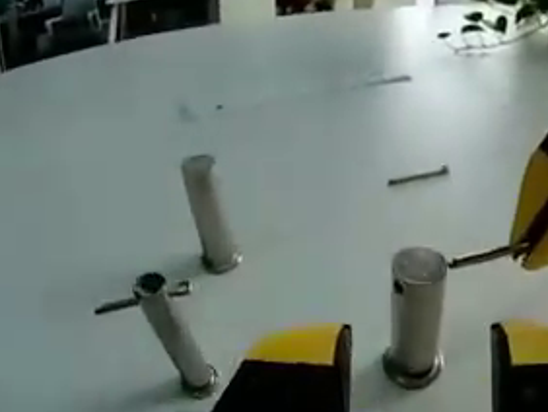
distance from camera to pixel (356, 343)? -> 18.7 centimeters
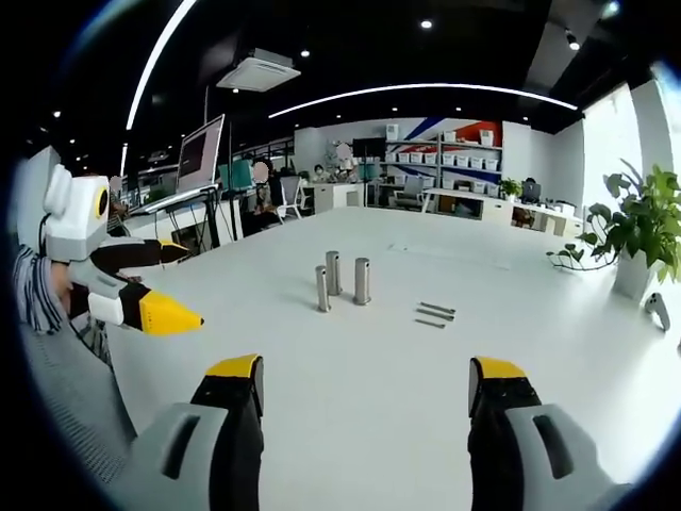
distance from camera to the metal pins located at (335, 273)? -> 32.9 centimeters
